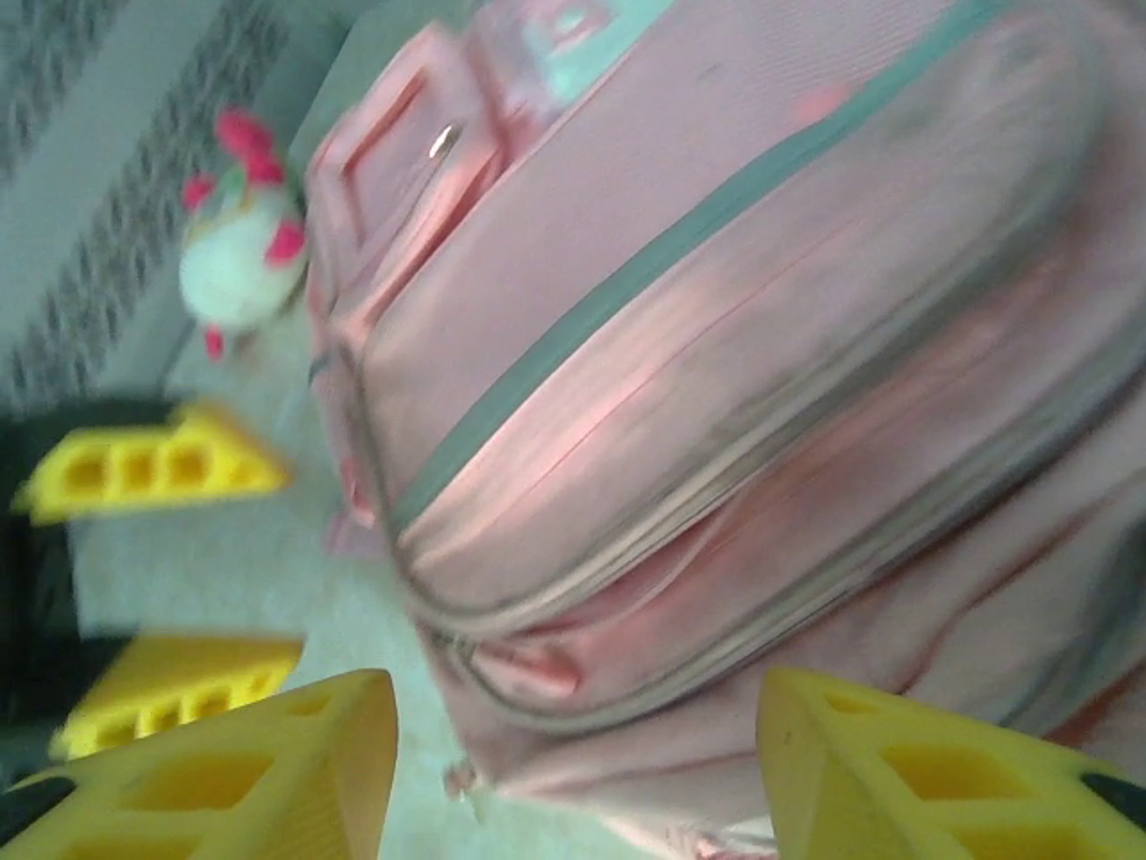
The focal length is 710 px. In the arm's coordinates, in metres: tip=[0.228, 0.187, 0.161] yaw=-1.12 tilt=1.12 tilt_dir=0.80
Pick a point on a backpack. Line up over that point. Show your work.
Backpack: at (752, 341)
Going straight down, the gripper lands at: (733, 747)
Error right in the image ≈ 0.019 m
Error up in the image ≈ 0.081 m
Image right, in the arm's axes = (cos(yaw), sin(yaw)) = (cos(-1.12), sin(-1.12)) = (0.436, -0.900)
Image up, in the arm's axes = (-sin(yaw), cos(yaw)) = (0.900, 0.436)
Move = error right × image right + error up × image up = 0.019 × (0.436, -0.900) + 0.081 × (0.900, 0.436) = (0.081, 0.018) m
Goal = tip + move = (0.228, 0.187) + (0.081, 0.018) = (0.309, 0.205) m
Length of the move = √(0.081² + 0.018²) = 0.083 m
Lined up to begin with (within 0.02 m)? 0.083 ≥ 0.02, so no
